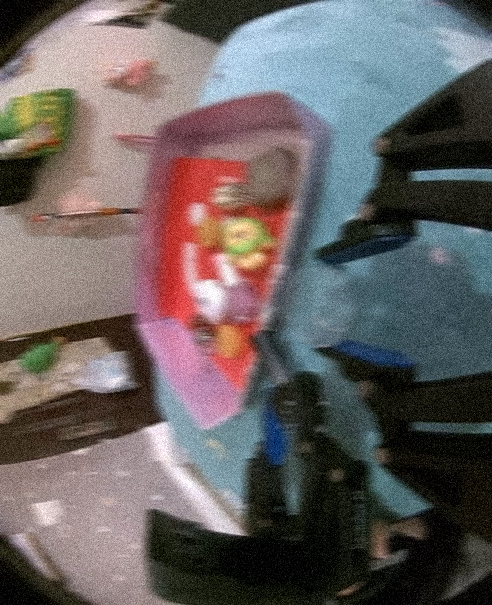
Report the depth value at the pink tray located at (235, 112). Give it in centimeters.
~15 centimeters
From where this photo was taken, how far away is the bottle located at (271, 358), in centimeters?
~15 centimeters
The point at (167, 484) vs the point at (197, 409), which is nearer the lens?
The point at (197, 409)
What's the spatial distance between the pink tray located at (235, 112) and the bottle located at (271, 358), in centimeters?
~20 centimeters
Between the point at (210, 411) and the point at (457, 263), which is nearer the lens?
The point at (457, 263)
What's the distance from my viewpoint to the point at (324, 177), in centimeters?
~16 centimeters
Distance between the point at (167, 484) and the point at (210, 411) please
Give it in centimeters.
~60 centimeters
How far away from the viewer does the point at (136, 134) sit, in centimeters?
~77 centimeters
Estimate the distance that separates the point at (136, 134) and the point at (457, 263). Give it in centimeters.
~126 centimeters
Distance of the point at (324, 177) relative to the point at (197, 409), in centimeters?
~27 centimeters
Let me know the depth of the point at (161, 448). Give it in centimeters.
~65 centimeters
